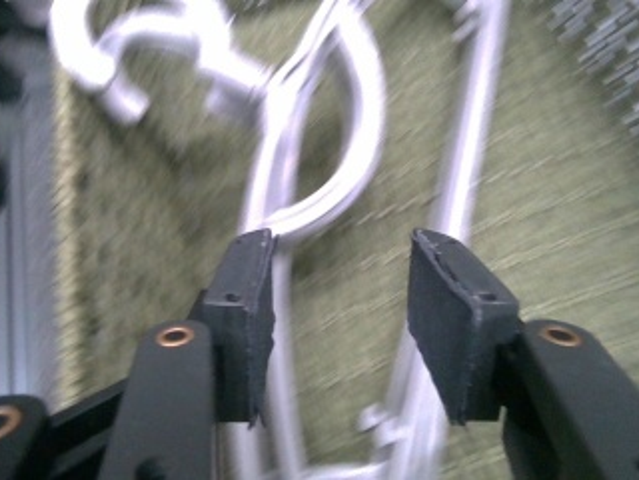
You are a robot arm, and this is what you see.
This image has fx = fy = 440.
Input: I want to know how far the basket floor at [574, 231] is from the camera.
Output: 8.9in.
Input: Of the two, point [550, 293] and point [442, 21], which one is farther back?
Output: Point [442, 21].
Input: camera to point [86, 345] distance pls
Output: 4.6in.
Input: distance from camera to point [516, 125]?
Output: 9.9in.
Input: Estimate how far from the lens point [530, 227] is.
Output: 9.0in.
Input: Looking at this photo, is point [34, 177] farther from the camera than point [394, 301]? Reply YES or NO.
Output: YES.
